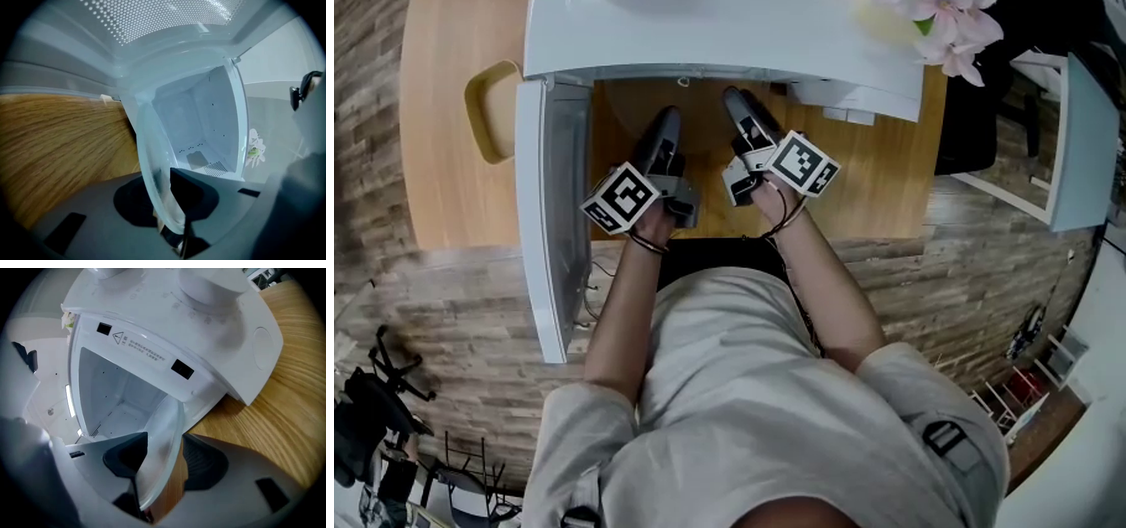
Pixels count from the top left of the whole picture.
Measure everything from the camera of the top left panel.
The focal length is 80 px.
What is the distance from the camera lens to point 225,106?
151 millimetres

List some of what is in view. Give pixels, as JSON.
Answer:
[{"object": "clear turntable plate", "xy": [152, 151]}]

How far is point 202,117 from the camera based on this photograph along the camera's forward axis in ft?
1.035

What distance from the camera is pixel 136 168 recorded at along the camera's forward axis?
129 mm

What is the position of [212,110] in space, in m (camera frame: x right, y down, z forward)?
(0.164, -0.064, 0.228)

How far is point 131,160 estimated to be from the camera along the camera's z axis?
0.125 meters

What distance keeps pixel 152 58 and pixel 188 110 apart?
11.92 inches

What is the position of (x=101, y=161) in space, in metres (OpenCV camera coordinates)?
(-0.071, 0.036, 0.072)

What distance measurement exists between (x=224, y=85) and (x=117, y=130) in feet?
0.710

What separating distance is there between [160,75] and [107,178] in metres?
0.152

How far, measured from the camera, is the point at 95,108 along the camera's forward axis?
8.5cm

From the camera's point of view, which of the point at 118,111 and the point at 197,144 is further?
the point at 197,144

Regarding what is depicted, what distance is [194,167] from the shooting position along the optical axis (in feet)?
0.819

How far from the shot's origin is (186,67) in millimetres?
95

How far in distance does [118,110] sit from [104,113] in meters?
0.039

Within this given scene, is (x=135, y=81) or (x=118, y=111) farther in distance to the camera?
(x=118, y=111)

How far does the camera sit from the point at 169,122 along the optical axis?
1.195 ft

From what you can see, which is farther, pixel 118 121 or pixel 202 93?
pixel 202 93
